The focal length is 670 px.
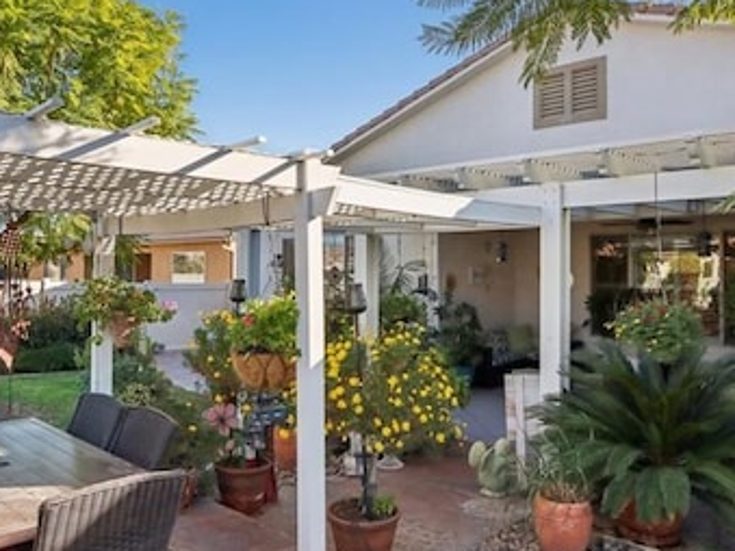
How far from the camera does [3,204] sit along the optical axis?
5386 millimetres

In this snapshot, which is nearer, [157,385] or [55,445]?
[55,445]

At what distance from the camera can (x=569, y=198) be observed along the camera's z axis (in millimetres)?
6126

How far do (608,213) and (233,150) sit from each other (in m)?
6.17

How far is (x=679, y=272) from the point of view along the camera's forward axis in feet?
33.7

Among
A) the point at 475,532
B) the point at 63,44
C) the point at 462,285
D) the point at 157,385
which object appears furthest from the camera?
the point at 462,285

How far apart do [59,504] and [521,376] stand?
4839 millimetres

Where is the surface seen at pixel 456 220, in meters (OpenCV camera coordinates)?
(0.74, -0.47, 5.77)

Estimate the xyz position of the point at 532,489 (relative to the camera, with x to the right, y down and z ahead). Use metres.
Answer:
(1.29, 1.69, 5.45)

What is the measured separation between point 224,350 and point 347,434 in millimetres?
1653

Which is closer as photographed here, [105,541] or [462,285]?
[105,541]

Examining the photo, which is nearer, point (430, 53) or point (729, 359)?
point (430, 53)

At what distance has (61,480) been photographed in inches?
153

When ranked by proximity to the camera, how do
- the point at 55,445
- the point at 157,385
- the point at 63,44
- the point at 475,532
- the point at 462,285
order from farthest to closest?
the point at 462,285 > the point at 63,44 > the point at 157,385 > the point at 475,532 > the point at 55,445

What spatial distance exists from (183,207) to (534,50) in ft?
12.2

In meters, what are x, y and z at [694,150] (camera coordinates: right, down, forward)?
(2.59, -1.00, 5.51)

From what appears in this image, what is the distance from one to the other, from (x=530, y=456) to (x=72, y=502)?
14.0 ft

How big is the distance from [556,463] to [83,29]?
8.29 meters

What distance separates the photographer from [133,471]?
4.10 m

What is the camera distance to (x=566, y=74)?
8.04 m

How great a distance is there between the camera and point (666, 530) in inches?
220

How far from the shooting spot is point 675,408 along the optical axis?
560 centimetres

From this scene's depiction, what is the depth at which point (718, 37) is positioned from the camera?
23.0 ft
